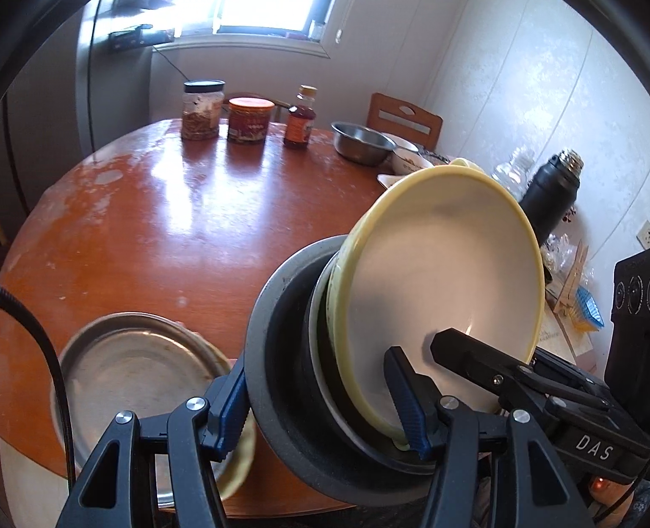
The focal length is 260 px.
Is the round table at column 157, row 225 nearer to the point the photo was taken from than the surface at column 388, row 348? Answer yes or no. No
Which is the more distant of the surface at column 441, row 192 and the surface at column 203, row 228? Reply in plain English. The surface at column 203, row 228 is further away.
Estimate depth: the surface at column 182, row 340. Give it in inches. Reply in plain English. It's about 6 inches away.
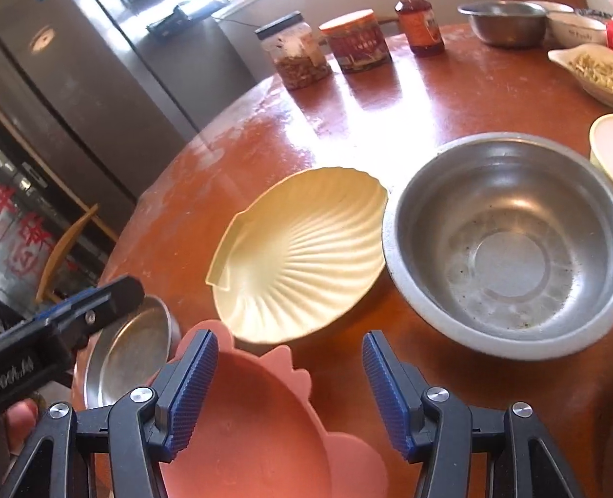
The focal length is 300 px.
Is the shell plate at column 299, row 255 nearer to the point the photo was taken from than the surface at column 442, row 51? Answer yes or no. Yes
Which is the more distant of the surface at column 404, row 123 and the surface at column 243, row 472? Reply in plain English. The surface at column 404, row 123 is further away.
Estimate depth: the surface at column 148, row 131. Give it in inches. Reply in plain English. It's about 34 inches away.
